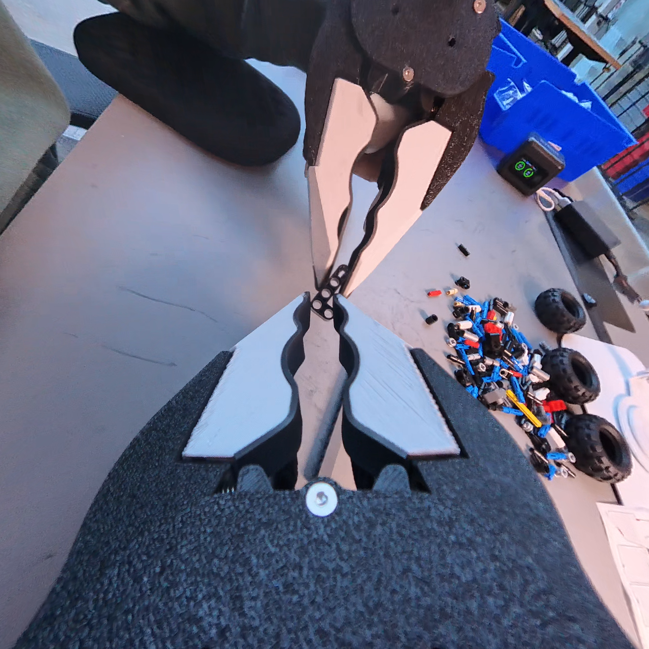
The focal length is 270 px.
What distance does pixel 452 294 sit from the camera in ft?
0.903

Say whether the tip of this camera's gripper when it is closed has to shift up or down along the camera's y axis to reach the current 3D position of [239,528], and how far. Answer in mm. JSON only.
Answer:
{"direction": "down", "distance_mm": 50}

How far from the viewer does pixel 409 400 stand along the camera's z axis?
7.7 cm

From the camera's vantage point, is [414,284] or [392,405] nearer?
[392,405]

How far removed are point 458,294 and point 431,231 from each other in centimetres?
8.4

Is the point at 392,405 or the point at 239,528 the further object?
the point at 392,405

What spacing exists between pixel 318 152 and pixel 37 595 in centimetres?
22.3

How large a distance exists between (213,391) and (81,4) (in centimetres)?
52.5

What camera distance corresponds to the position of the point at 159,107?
8.71 inches

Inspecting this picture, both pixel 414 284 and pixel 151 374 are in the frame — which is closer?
pixel 151 374

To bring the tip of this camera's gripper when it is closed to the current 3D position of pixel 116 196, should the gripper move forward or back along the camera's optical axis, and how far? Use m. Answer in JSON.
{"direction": "forward", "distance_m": 0.034}

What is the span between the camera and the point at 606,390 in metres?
0.307

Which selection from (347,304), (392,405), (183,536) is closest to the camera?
(183,536)

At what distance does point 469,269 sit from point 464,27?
8.76 inches

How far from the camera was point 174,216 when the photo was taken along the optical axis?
7.74 inches

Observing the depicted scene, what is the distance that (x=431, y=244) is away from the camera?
1.000ft

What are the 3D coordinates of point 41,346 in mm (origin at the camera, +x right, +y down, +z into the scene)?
(-143, 11, 138)

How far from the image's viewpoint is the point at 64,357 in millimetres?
140

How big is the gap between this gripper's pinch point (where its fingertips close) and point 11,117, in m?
0.207

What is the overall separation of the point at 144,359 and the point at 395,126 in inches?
7.71

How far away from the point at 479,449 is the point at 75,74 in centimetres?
43.3

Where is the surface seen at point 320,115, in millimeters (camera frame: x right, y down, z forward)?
(-2, -103, 134)

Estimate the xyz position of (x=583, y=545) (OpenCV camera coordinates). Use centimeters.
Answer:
(20.3, 17.3, 21.3)

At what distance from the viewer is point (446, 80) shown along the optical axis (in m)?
0.133

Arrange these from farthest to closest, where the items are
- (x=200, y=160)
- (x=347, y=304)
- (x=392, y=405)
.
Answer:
1. (x=200, y=160)
2. (x=347, y=304)
3. (x=392, y=405)

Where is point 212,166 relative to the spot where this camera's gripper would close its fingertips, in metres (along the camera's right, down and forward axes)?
(-0.095, -0.120, 0.078)

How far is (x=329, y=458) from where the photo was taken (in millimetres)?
168
